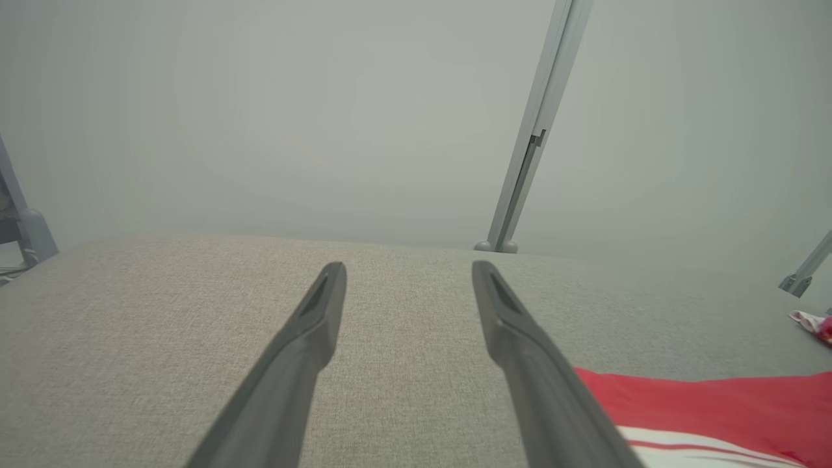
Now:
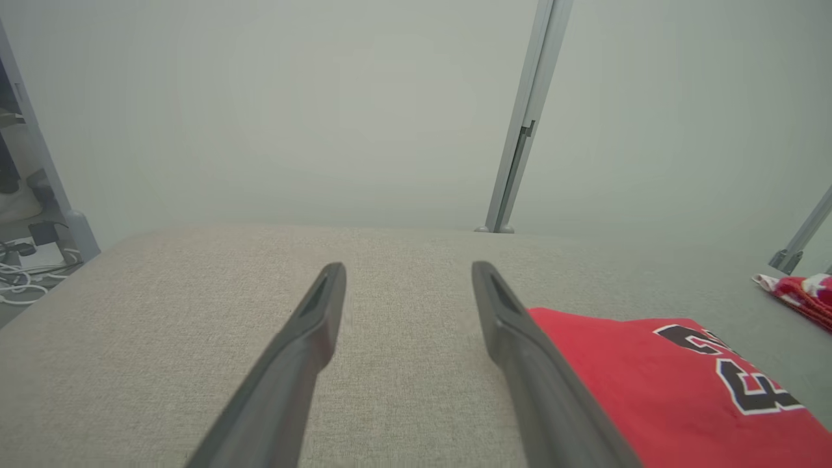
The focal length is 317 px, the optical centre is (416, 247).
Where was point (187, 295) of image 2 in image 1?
[119, 332]
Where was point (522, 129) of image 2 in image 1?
[532, 137]
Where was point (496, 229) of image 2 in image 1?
[499, 244]
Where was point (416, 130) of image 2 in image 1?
[416, 134]
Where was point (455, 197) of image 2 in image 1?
[456, 209]
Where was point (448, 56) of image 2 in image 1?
[455, 55]
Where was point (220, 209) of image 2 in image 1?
[194, 213]
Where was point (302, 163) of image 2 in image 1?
[288, 165]
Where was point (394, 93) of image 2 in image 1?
[393, 92]
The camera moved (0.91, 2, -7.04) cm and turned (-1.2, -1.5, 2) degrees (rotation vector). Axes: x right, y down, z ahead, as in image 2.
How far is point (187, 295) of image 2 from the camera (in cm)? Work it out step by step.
Same point in image 1: (119, 332)
Lens distortion: too large to triangulate
Depth by eye ≈ 31.1 cm
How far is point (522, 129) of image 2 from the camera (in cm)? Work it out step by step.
Same point in image 1: (532, 137)
Lens distortion: small
Without the rotation = (532, 137) rotated by (1.2, 1.5, -2) degrees = (538, 124)
Shift in x = 538 − 522 = 16 px
Pixels from centre = 538 − 416 = 122 px
Depth = (focal length × move right − pixels from centre × move ahead) / shift = (317 × 0.91 − 122 × (-7.04)) / 16 = (288.47 − (-858.88)) / 16 = 1147.35 / 16 = 71.7 cm
